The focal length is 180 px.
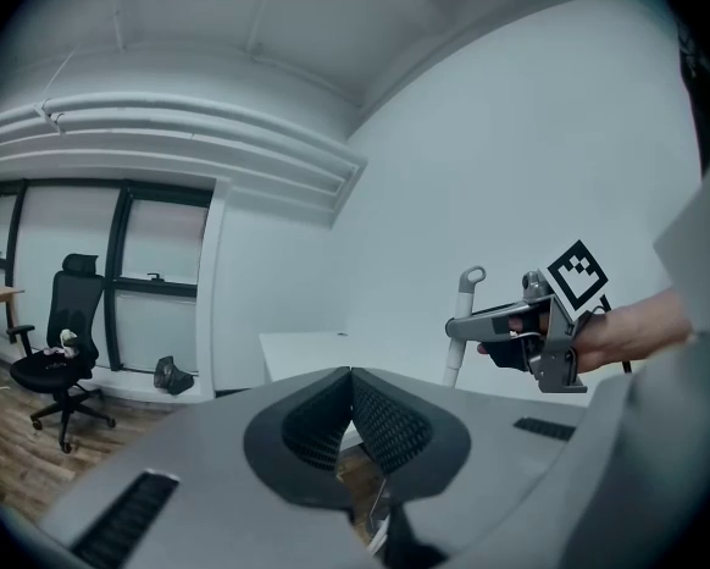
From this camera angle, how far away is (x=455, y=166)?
2.293 feet

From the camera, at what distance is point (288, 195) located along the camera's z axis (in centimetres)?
148.4

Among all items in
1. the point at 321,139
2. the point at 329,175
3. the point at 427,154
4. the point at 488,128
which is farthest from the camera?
the point at 329,175

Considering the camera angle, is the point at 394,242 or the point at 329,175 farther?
the point at 329,175

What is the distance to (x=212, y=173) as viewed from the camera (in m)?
1.102

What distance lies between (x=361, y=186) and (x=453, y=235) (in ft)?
3.011

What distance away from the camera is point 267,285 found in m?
1.454

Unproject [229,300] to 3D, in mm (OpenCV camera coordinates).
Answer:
(-990, 137, 1297)

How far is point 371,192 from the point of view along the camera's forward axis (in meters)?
1.230

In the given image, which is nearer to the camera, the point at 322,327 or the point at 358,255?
the point at 358,255

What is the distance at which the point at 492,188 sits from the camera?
0.570 metres

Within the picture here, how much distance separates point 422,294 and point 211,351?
1.589 m

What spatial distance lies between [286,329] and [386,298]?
1.000 metres

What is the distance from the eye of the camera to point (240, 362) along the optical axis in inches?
53.40

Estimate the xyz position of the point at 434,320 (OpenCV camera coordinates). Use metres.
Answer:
(0.346, 0.158, 0.762)

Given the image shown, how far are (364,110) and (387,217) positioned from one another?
1.654 metres

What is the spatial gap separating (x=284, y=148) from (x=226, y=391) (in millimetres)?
2021

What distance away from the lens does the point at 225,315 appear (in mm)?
1281

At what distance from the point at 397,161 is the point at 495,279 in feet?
2.999

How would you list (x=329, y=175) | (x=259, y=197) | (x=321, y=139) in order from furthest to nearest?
(x=329, y=175) > (x=259, y=197) > (x=321, y=139)

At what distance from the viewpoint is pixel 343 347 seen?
969 mm

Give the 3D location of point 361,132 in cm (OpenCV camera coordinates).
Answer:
(6.9, -140.8, 141.3)
